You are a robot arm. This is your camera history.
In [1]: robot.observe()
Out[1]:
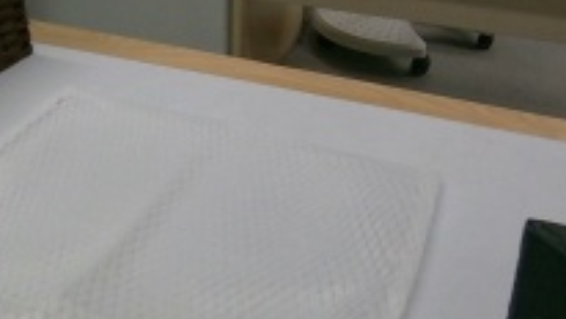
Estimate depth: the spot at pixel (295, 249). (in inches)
12.3 in
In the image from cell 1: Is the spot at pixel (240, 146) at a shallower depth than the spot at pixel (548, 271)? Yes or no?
no
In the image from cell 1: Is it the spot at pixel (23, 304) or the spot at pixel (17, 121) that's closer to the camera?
the spot at pixel (23, 304)
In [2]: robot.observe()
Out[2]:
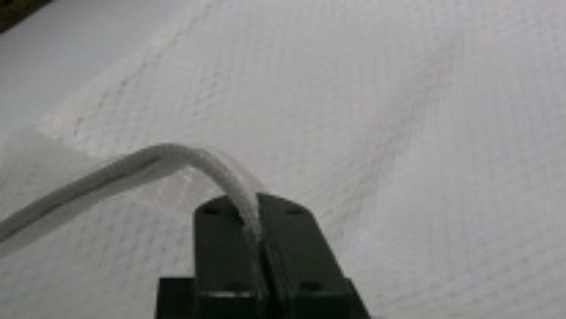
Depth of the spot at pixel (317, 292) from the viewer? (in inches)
3.0 in
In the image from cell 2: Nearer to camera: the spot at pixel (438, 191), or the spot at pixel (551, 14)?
the spot at pixel (438, 191)
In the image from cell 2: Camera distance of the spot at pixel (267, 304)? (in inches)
3.2 in
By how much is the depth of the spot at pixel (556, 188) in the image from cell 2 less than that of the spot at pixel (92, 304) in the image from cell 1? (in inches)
1.4 in
